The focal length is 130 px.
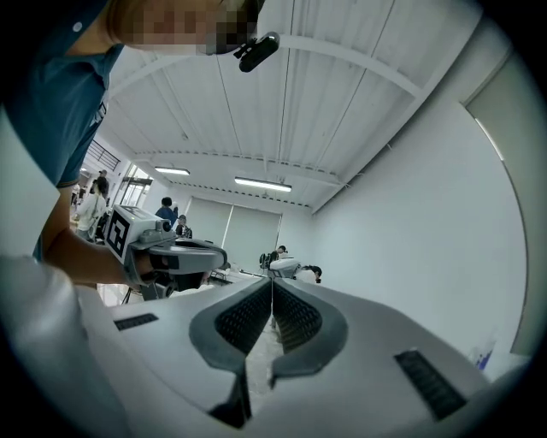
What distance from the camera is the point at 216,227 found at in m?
4.37

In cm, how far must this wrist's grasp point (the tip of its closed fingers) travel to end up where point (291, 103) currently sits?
190.3

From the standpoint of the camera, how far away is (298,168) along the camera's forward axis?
248.6 cm

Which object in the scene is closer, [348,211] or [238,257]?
[348,211]

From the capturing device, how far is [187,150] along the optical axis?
238.2 cm

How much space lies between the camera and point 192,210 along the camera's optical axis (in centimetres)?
443.9

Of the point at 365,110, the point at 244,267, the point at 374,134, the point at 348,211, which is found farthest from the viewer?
the point at 244,267

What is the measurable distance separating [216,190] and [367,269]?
15.893 feet

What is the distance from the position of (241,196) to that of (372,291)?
435.8 cm

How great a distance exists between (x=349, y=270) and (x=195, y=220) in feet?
16.26

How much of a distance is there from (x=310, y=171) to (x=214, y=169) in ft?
8.03

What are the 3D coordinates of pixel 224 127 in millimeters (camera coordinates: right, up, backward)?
(-844, 1475, -1799)

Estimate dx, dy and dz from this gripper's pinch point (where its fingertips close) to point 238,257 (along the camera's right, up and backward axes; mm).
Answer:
(-1239, -1302, -4089)

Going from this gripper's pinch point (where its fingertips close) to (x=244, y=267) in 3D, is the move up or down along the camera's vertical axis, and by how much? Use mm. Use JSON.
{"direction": "down", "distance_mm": 1636}

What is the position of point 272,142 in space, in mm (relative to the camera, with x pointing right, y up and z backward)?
(-56, 1266, -2003)

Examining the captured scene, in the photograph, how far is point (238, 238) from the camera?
14.203 feet

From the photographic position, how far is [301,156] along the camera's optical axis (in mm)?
2210

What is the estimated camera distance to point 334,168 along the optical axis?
231.3cm

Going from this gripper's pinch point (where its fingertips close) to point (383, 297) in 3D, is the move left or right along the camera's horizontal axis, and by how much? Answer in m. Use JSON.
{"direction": "right", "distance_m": 1.200}

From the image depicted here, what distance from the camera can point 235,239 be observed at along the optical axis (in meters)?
4.31

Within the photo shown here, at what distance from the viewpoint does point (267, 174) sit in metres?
2.95

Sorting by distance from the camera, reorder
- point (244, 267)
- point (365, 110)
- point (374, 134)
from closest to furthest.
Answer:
point (365, 110) < point (374, 134) < point (244, 267)

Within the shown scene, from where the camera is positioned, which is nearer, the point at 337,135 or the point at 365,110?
the point at 365,110

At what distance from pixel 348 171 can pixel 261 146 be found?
5.343 ft

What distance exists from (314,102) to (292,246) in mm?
3777

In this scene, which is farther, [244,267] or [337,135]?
[244,267]

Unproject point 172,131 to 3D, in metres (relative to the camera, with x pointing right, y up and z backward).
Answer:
(-2.021, 1.683, -1.840)
